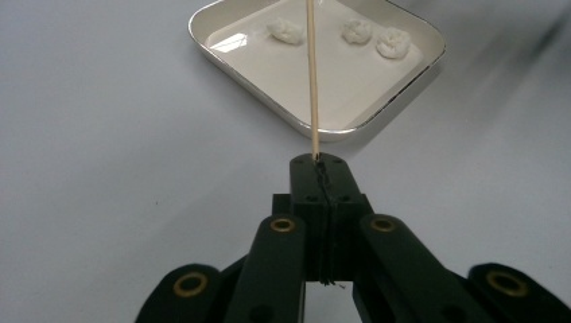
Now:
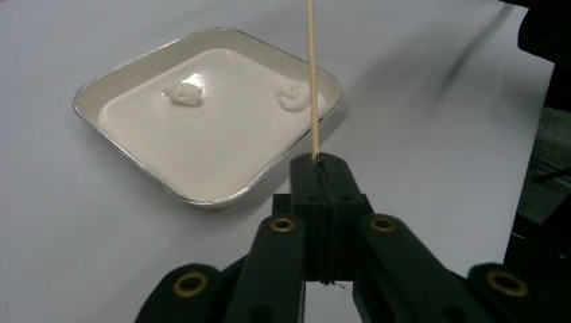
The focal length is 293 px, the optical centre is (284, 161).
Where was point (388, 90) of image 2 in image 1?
[484, 51]
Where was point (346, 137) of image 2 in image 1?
[443, 92]
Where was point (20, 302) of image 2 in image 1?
[170, 194]
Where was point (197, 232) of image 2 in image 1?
hidden
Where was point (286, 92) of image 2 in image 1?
[385, 39]
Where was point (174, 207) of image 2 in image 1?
[288, 135]
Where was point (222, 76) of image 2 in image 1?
[320, 17]
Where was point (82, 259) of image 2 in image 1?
[214, 167]
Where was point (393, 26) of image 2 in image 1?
out of view
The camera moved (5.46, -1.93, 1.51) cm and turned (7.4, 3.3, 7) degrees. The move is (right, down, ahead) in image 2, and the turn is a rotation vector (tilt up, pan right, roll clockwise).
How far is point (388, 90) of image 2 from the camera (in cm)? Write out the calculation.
In image 1: (484, 51)
Lens distortion: small
Corrected for the turn = (484, 51) rotated by (-7.4, -3.3, -7) degrees = (441, 75)
Parallax in x = 441 − 388 = 53 px
Pixels from centre = 441 − 284 = 157 px
Depth = (focal length × move right − pixels from centre × move ahead) / parallax = (293 × 5.46 − 157 × 1.51) / 53 = (1599.78 − 237.07) / 53 = 1362.71 / 53 = 25.7 cm
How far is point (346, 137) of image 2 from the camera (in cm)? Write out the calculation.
In image 1: (443, 92)
Lens distortion: small
Corrected for the turn = (443, 92) rotated by (-7.4, -3.3, -7) degrees = (411, 116)
Parallax in x = 411 − 346 = 65 px
Pixels from centre = 411 − 284 = 127 px
Depth = (focal length × move right − pixels from centre × move ahead) / parallax = (293 × 5.46 − 127 × 1.51) / 65 = (1599.78 − 191.77) / 65 = 1408.01 / 65 = 21.7 cm
